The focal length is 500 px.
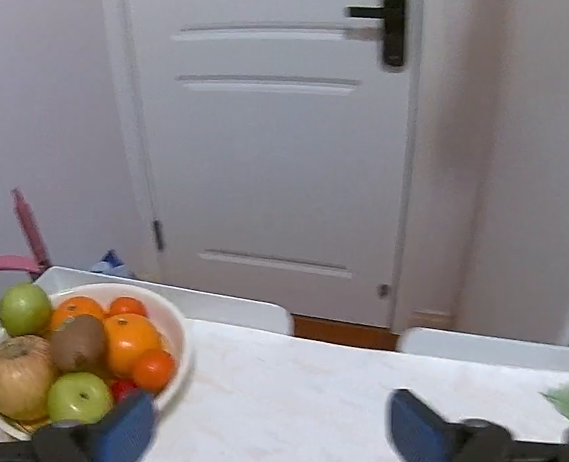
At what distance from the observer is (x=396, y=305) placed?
1.495m

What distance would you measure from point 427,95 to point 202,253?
852mm

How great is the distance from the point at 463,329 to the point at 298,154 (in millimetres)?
639

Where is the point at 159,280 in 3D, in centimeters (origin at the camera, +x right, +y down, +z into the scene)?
(-43.1, 16.6, 168.1)

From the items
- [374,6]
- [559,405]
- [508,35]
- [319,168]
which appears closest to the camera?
[559,405]

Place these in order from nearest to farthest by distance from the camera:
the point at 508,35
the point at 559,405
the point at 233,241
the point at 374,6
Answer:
the point at 559,405 < the point at 508,35 < the point at 374,6 < the point at 233,241

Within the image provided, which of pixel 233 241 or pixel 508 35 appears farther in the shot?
pixel 233 241

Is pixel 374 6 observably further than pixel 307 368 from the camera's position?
Yes

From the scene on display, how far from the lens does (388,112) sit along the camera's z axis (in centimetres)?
120.5

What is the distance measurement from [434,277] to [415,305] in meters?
0.123

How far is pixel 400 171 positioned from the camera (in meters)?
1.276

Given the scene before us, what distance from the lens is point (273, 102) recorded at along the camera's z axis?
1272 millimetres

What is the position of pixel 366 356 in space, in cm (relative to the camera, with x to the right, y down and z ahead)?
(7.5, 11.3, 44.2)

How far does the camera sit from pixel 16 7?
918 millimetres

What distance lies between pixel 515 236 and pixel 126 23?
110.9cm

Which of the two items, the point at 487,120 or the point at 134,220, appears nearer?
the point at 487,120

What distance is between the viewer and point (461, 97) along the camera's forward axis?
1130mm

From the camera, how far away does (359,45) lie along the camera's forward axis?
1139 millimetres

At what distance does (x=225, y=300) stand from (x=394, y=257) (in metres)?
1.016

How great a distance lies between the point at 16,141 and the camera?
100.3 cm

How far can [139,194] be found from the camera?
1.524 metres

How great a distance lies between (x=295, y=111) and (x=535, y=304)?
2.743ft

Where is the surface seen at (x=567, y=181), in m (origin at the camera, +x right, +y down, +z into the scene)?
(0.333, -0.066, 0.521)
